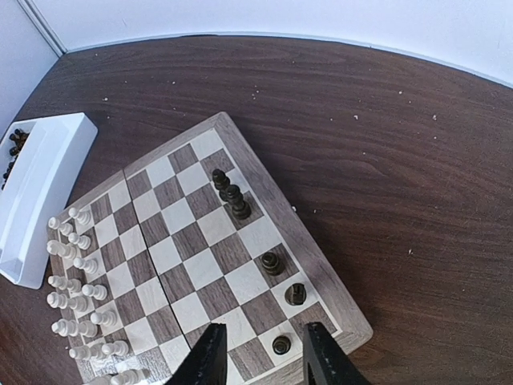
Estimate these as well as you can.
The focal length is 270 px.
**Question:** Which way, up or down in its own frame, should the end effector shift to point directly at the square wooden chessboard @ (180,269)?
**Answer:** down

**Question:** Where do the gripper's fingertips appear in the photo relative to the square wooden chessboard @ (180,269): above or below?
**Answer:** below

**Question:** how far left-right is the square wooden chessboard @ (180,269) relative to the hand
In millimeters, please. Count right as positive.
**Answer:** -76

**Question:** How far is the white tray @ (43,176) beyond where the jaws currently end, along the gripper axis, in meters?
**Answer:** 0.266

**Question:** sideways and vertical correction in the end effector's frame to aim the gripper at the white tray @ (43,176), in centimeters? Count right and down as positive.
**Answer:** (-36.1, 3.2)

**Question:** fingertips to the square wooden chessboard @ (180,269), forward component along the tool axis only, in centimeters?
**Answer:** 12.7

